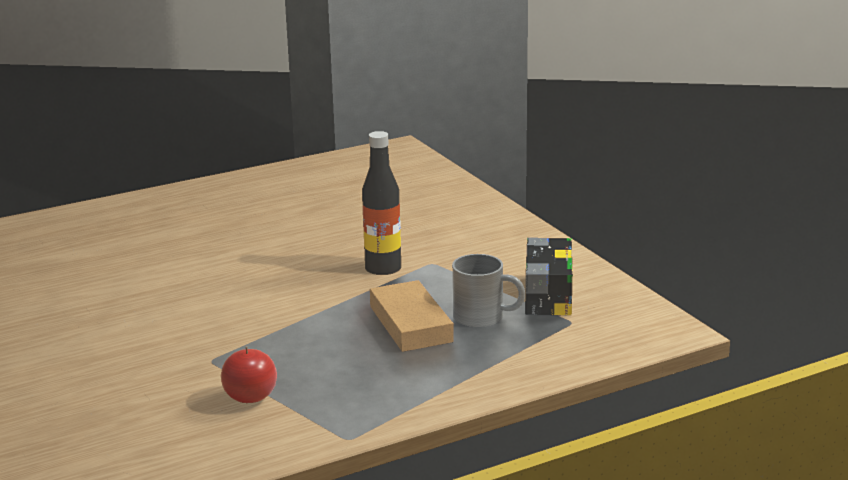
the bottle at (381, 211) z-depth ... 2.20m.
the box at (411, 315) to the surface at (719, 382) dist ... 1.42m.
the mug at (481, 290)–the surface at (801, 203) distance ... 2.41m.
